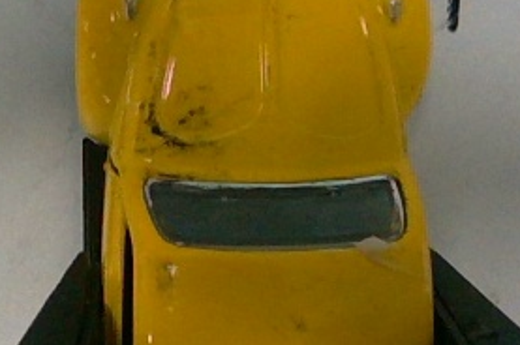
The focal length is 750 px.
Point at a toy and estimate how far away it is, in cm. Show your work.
Position in the image: (260, 207)
Endpoints: (103, 228), (422, 226)
Size in pixels = sqrt((422 - 103)^2 + (228 - 226)^2) = 319 px
Real size: about 3.5 cm
Depth = focal length * real size / size in pixels = 750 * 3.5 / 319 = 8.2 cm
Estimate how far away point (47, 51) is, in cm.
11.0
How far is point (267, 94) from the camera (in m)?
0.09
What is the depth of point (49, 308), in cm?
8.7
